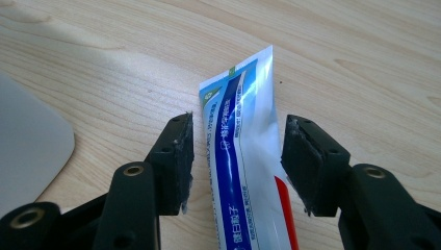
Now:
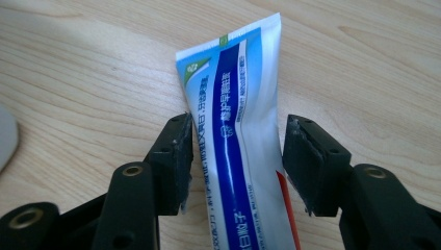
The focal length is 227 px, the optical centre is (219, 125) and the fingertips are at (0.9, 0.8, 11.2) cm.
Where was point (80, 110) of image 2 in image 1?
[122, 124]
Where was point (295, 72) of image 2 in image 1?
[298, 96]
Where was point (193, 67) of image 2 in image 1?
[209, 95]
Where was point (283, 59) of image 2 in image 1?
[288, 86]
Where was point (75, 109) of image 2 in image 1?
[118, 123]
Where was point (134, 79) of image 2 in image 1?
[166, 100]
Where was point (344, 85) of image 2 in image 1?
[340, 108]
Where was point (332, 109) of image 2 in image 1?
[329, 128]
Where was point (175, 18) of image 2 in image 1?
[199, 51]
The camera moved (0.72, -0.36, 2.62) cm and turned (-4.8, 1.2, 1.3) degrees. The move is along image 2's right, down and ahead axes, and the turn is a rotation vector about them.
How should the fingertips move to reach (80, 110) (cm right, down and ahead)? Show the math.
Same point in image 1: (122, 124)
Lens distortion: small
With the camera's turn undone = (122, 124) rotated by (4.8, -1.2, -1.3) degrees = (116, 107)
Shift in x = 116 - 80 = 36 px
Pixels from centre = 116 - 219 = -103 px
Depth = (focal length * move right - pixels from centre * move ahead) / shift = (227 * 0.72 - (-103) * 2.62) / 36 = (163.44 - (-269.86)) / 36 = 433.3 / 36 = 12.0 cm
Right of the camera = (x - centre x) * depth / focal length = (80 - 219) * 12.0 / 227 = -7.3 cm
Down from the camera = (y - centre y) * depth / focal length = (110 - 125) * 12.0 / 227 = -0.8 cm
From the fingertips = (right, down, depth) - fingertips = (-7.3, -0.8, 12.0) - (0.9, 0.8, 11.2) = (-8.2, -1.6, 0.8) cm
Would the fingertips close on that exact spot? no
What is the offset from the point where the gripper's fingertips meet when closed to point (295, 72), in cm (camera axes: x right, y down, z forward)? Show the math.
Same point in image 1: (298, 96)
Lens distortion: small
With the camera's turn undone = (298, 96) rotated by (4.8, -1.2, -1.3) degrees = (293, 75)
Shift in y = 75 - 72 = 3 px, too small to triangulate
Depth by eye: about 13.8 cm
Right of the camera = (x - centre x) * depth / focal length = (295 - 219) * 13.8 / 227 = 4.6 cm
Down from the camera = (y - centre y) * depth / focal length = (72 - 125) * 13.8 / 227 = -3.2 cm
From the fingertips = (right, down, depth) - fingertips = (4.6, -3.2, 13.8) - (0.9, 0.8, 11.2) = (3.7, -4.0, 2.6) cm
Would the fingertips close on that exact spot? no
